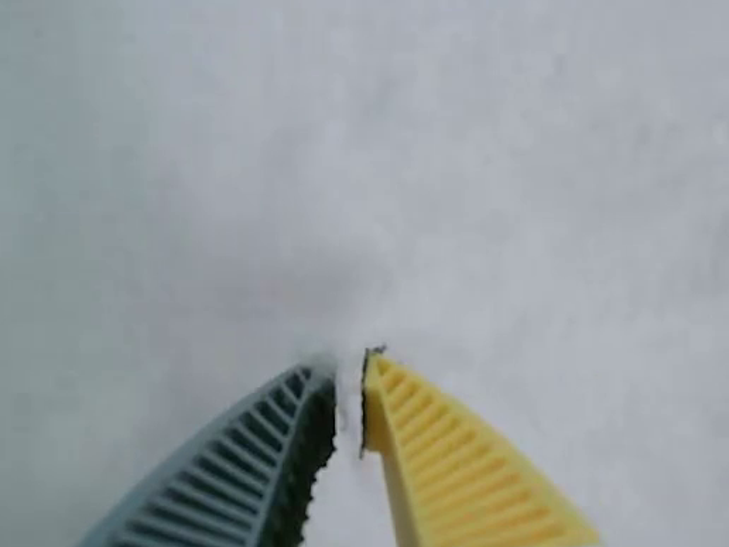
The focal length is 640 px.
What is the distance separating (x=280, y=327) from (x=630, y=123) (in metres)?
0.103

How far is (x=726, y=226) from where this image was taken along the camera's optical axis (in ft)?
0.512

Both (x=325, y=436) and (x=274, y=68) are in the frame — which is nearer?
(x=325, y=436)

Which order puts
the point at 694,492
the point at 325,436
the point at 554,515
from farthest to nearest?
the point at 694,492 > the point at 325,436 > the point at 554,515

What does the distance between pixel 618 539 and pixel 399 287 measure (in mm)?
80

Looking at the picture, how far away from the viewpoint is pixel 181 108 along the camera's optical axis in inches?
6.65

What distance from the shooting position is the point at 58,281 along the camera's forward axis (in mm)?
169

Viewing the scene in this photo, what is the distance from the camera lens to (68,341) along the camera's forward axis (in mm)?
168

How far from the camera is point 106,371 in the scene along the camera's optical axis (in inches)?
6.58

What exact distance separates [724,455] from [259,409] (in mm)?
114

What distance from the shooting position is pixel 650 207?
0.518ft

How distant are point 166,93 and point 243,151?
0.026 metres

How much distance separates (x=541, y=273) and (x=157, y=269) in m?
0.099

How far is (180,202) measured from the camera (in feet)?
0.550

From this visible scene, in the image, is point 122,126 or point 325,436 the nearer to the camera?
point 325,436

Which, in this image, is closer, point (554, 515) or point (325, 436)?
point (554, 515)

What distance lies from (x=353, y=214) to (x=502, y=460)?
82 millimetres

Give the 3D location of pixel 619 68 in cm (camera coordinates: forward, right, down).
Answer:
(16.0, 6.5, -5.2)

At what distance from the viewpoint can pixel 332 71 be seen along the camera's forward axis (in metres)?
0.166

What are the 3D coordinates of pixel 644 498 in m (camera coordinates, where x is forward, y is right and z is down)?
(0.155, 0.068, 0.054)

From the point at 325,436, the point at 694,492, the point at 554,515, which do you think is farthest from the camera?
the point at 694,492

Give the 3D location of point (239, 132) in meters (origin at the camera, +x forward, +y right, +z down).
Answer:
(0.167, -0.033, -0.037)

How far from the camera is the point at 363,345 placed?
16.2cm
